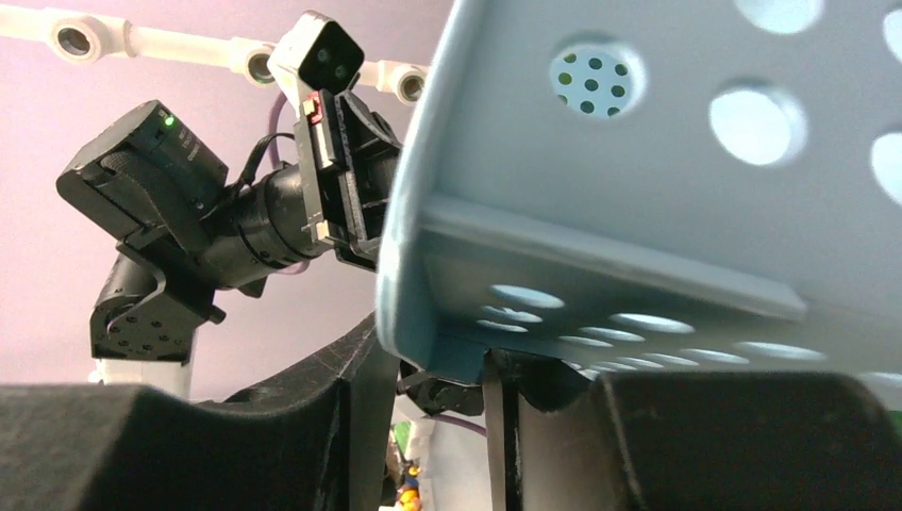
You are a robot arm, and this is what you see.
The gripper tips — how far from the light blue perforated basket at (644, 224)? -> Around 4.1 inches to the light blue perforated basket.
